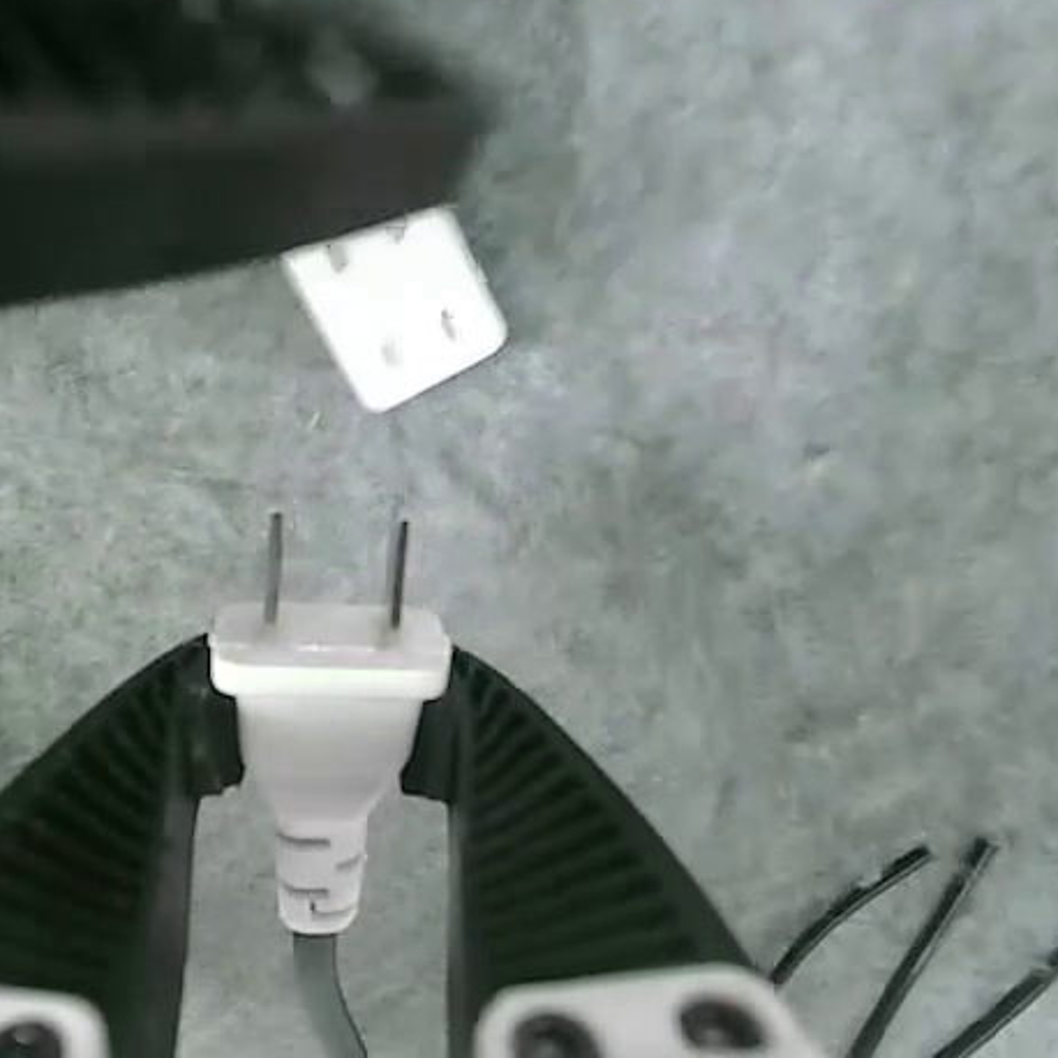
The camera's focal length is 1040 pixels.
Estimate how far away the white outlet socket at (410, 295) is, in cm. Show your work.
Physical span ≈ 3.2 cm
Edges: (322, 339), (475, 263)
Span in the image = √((475 − 322)² + (339 − 263)²) = 171 px
Depth = focal length × physical span ÷ span in the image = 1040 × 3.2 ÷ 171 = 19.5 cm
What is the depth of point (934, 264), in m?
0.212
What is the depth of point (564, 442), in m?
0.224
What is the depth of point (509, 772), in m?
0.105
